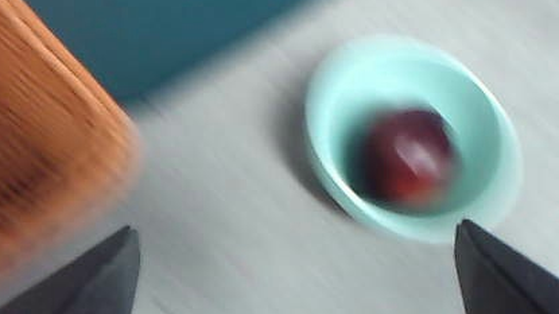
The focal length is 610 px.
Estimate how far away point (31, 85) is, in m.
0.324
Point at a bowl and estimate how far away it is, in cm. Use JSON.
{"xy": [375, 76], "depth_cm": 39.6}
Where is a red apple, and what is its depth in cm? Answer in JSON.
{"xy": [407, 152], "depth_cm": 34.0}
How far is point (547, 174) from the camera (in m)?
0.424
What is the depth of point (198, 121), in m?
0.381
